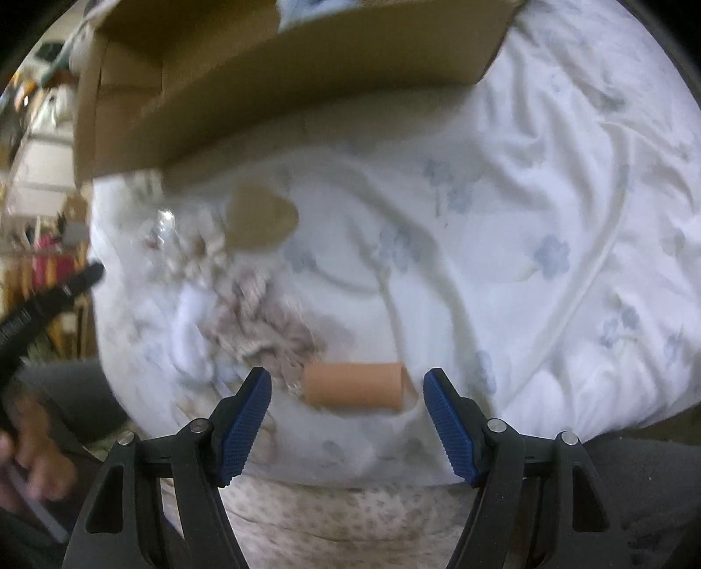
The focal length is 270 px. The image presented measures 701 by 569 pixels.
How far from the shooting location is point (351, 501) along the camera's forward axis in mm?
180

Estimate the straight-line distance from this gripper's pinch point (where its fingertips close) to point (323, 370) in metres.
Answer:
0.01

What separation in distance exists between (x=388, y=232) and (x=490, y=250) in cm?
5.2

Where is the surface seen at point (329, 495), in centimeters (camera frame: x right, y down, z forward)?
(-1.6, 16.2, 18.5)

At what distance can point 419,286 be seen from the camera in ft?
0.42

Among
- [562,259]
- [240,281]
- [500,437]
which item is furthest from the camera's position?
[240,281]

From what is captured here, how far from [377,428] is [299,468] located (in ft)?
0.23

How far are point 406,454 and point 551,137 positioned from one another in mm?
199

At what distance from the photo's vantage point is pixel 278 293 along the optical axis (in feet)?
0.50

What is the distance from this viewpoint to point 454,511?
16.1 centimetres

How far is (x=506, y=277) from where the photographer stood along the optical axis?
0.376ft

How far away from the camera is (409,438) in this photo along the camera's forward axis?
5.15 inches

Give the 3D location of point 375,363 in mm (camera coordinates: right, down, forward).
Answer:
(14, 30, 132)

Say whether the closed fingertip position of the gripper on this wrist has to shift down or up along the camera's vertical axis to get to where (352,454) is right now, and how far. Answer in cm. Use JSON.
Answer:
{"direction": "down", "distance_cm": 5.4}

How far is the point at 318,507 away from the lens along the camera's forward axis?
0.18 m

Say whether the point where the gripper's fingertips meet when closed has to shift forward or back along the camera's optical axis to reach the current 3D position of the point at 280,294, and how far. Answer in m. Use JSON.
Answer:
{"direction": "forward", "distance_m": 0.023}

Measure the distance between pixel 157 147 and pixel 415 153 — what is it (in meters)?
0.17

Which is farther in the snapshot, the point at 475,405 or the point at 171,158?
the point at 171,158

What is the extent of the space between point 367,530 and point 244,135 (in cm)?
33.4

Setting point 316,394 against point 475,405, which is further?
point 316,394

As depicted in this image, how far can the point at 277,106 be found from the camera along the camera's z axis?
133mm

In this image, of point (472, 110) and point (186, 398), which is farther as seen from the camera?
point (186, 398)

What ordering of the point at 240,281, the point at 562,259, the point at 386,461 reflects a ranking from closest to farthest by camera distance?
the point at 562,259
the point at 386,461
the point at 240,281

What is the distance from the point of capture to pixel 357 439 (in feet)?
0.46

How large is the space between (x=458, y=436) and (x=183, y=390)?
7.89 inches

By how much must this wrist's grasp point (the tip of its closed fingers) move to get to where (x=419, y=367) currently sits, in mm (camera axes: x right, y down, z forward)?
(34, -5, -1)

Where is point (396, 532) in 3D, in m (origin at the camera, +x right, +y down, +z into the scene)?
(0.041, 0.198, 0.167)
